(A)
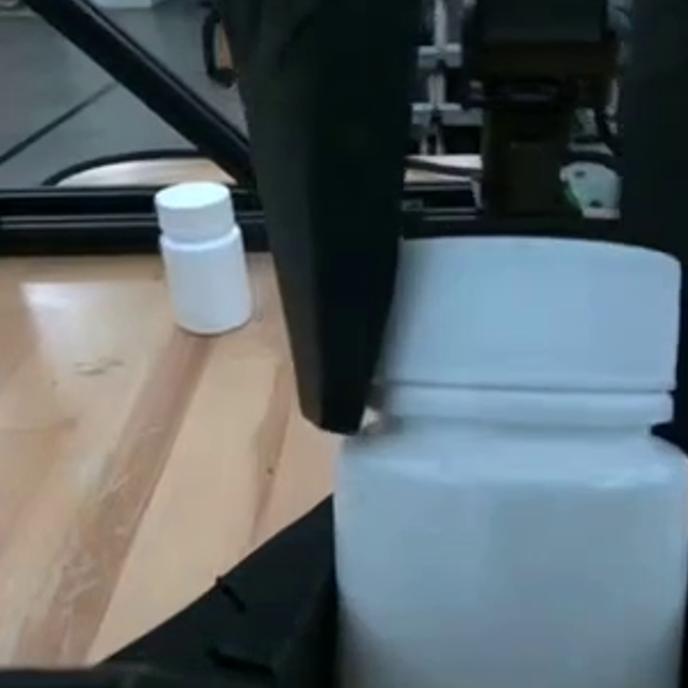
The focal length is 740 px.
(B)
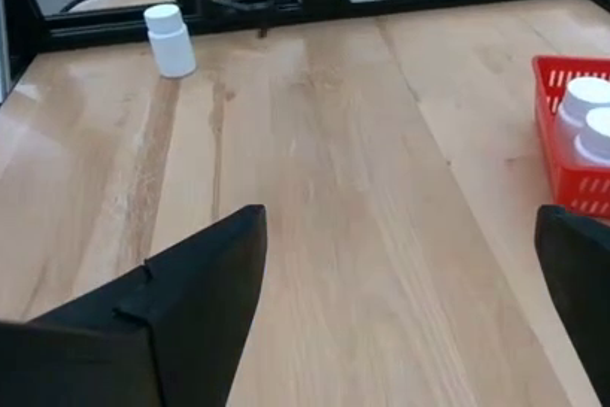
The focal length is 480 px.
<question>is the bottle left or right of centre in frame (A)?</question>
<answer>right</answer>
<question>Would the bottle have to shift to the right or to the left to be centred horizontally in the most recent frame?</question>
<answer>right</answer>
